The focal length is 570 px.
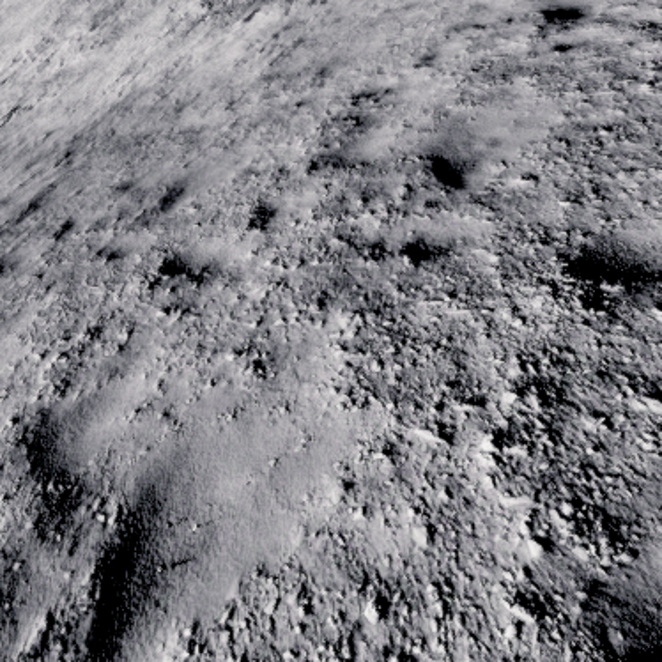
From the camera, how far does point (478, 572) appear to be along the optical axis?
2.19 metres

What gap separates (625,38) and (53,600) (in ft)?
23.5

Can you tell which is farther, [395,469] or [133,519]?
[133,519]

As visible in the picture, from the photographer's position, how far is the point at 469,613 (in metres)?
2.09

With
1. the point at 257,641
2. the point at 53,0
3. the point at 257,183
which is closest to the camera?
the point at 257,641

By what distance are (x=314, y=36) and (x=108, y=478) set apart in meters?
11.8

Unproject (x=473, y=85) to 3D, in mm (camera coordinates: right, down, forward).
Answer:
(1718, -2937, 6622)

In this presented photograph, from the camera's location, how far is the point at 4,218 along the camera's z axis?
1052cm

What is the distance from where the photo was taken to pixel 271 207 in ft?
19.8

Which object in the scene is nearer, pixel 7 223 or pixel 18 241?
pixel 18 241

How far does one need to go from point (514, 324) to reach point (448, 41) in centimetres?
686

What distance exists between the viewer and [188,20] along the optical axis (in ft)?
73.8

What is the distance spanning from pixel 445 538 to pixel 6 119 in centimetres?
2624

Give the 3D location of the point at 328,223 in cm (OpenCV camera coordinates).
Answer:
(-1, -99, 517)

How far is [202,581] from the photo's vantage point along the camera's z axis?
2693 millimetres

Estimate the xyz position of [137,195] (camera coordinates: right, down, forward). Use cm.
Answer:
(-281, -200, 842)

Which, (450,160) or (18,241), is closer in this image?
(450,160)

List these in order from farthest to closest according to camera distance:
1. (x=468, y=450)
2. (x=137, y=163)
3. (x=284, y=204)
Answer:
1. (x=137, y=163)
2. (x=284, y=204)
3. (x=468, y=450)

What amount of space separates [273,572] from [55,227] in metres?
7.76

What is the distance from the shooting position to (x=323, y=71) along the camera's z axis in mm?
9986

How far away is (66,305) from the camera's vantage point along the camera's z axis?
6.13 meters

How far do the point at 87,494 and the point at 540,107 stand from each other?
5.10 meters

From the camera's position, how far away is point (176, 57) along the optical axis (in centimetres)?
1802
